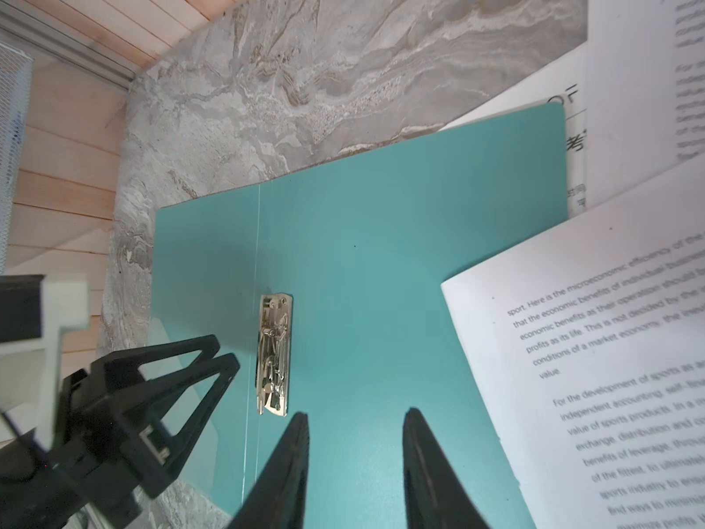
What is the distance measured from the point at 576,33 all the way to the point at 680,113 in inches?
2.57

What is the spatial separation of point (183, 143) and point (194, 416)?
347mm

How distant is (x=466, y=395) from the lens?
17.6cm

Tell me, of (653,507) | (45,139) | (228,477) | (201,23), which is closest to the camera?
(653,507)

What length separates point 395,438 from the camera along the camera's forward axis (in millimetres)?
199

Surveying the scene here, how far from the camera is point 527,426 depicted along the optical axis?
0.158 metres

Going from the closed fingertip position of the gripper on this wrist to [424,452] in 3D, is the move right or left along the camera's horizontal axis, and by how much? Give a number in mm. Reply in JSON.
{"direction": "right", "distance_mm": 20}

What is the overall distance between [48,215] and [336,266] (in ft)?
2.027

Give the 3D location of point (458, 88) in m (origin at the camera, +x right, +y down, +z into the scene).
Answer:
(0.070, -0.109, 0.194)

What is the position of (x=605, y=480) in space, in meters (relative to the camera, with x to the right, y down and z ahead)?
(0.118, 0.094, 0.141)

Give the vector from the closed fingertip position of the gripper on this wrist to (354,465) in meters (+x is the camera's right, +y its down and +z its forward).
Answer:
(0.003, 0.086, 0.120)

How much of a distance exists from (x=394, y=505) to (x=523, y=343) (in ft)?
0.428

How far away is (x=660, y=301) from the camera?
0.135 m

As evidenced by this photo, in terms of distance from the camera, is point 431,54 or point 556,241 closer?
point 556,241

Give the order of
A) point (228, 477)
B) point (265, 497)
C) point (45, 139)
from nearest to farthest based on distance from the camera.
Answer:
point (265, 497), point (228, 477), point (45, 139)

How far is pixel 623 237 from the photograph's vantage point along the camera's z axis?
0.467ft

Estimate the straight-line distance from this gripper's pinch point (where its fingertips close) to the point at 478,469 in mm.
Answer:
120

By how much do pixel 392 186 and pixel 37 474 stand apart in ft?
0.865

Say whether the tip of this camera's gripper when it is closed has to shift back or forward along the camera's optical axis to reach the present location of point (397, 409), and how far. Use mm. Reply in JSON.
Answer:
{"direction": "forward", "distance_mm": 104}

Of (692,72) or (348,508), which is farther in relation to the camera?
(348,508)

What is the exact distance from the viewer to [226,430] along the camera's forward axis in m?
0.301

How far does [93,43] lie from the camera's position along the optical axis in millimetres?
510

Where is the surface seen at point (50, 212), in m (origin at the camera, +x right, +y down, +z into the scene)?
(-0.550, -0.089, 0.529)

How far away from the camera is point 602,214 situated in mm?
147

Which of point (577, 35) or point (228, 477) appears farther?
point (228, 477)

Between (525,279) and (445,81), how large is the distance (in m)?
0.133

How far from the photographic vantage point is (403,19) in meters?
0.221
